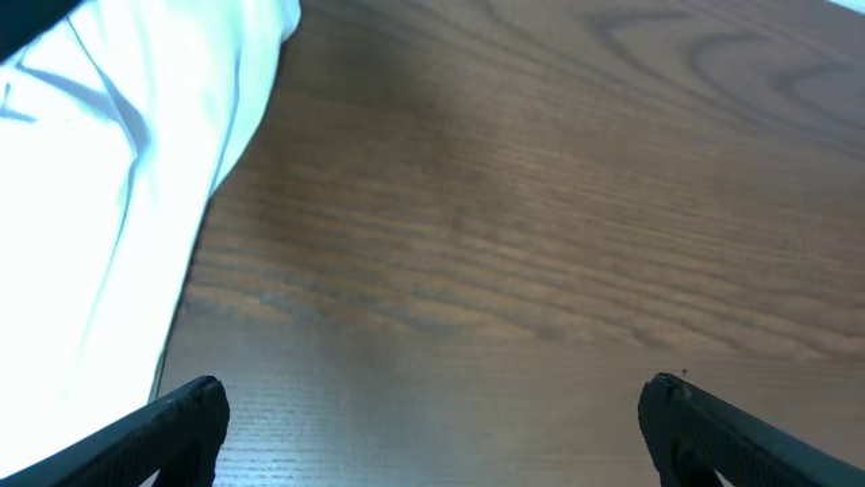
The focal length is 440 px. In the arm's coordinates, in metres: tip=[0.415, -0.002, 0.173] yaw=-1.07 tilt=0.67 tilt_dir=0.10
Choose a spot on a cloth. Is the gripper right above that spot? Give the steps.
Cloth: pixel (137, 87)
Spot straight below the gripper: (346, 343)
Offset right in the image ≈ -0.113 m
Offset up in the image ≈ 0.130 m
Image right, in the arm's axes = (cos(yaw), sin(yaw)) = (cos(-1.07), sin(-1.07)) = (0.480, -0.877)
Image up, in the arm's axes = (-sin(yaw), cos(yaw)) = (0.877, 0.480)
Move = offset right × image right + offset up × image up = -0.113 × (0.480, -0.877) + 0.130 × (0.877, 0.480) = (0.060, 0.162) m
Target = tip + move = (0.415, -0.002) + (0.060, 0.162) = (0.475, 0.160) m
Distance to move = √(0.060² + 0.162²) = 0.173 m
Lined up (within 0.02 m)? 0.173 ≥ 0.02, so no
